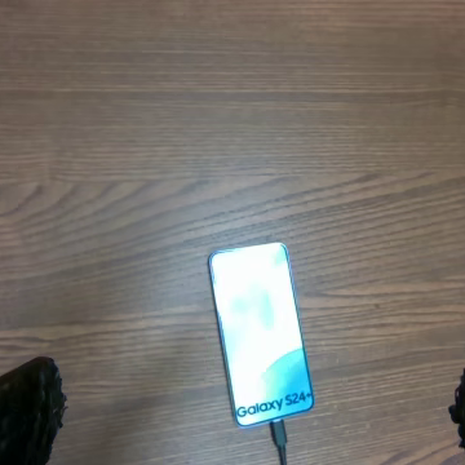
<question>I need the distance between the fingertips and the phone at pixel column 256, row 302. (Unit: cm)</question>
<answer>It's 29.6 cm.</answer>
